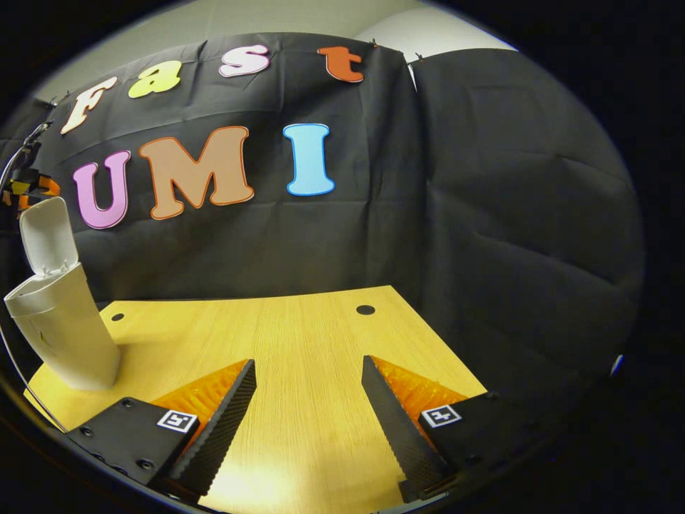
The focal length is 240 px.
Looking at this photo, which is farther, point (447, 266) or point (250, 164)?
point (447, 266)

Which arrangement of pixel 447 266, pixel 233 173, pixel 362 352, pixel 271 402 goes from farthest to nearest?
pixel 447 266 > pixel 233 173 > pixel 362 352 > pixel 271 402

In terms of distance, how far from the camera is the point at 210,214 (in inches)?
25.03

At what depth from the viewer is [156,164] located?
52.2cm

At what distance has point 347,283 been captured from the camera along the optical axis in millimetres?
836

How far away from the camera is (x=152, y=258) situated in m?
0.61

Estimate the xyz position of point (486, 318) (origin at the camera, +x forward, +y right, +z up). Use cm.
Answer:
(67.3, 51.2, -21.3)

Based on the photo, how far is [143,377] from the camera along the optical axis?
286 mm

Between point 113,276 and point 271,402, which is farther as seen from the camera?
point 113,276

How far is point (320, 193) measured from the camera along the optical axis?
2.340 feet

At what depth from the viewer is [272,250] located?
72.4 cm

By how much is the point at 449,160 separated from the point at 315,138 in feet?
1.50

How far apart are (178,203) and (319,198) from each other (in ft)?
1.48

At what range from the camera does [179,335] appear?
0.47m

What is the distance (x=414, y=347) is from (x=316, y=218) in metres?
0.51

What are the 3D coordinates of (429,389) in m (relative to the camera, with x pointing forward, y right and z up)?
(0.098, 0.049, -0.074)

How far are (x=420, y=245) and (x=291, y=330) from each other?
0.60 metres
